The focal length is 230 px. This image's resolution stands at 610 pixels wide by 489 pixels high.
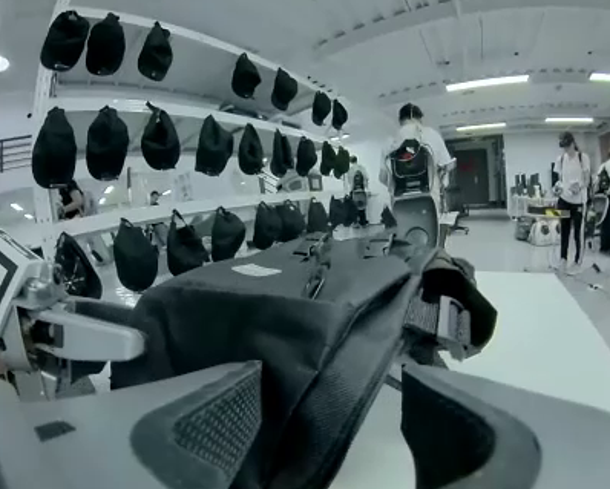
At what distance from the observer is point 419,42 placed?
84.90 inches

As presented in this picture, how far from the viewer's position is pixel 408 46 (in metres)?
2.280

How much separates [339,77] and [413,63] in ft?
3.709

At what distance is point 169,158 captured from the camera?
82.5cm

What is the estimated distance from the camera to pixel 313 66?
2.744 m

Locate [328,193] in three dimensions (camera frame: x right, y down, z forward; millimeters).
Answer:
(184, -402, 1799)

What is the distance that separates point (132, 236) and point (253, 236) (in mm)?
624

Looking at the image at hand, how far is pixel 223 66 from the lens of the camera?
1155mm

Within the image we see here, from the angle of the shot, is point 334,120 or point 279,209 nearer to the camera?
point 279,209

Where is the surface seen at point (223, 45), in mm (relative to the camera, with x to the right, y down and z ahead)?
(-458, -1048, 989)

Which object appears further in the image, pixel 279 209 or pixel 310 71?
pixel 310 71

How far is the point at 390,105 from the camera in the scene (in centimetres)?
383.2

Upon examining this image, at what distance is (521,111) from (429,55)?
3174 millimetres

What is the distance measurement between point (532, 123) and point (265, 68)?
18.990ft

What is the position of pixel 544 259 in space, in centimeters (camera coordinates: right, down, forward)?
(299.2, 17.8, 201.7)

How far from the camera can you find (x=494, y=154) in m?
4.197

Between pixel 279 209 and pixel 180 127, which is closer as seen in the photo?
pixel 180 127

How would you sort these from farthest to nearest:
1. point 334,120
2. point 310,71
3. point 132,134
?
point 310,71
point 334,120
point 132,134

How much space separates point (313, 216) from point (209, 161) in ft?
2.573

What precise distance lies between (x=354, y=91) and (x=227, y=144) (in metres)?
3.618

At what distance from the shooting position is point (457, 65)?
2.528 meters

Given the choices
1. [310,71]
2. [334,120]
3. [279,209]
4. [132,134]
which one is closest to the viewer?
[132,134]

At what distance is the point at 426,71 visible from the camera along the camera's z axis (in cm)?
282.4
